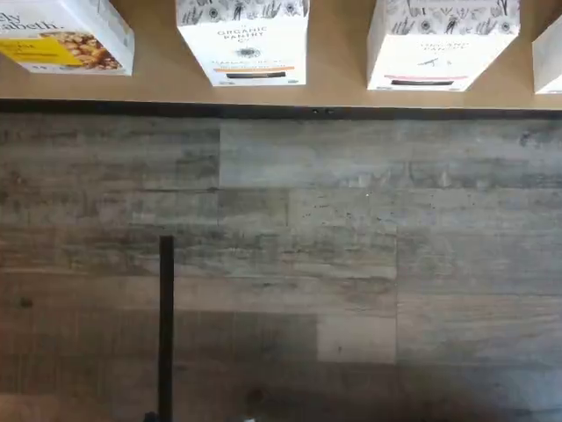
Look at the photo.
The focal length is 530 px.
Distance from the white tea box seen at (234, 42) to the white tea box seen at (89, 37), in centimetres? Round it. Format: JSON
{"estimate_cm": 16}
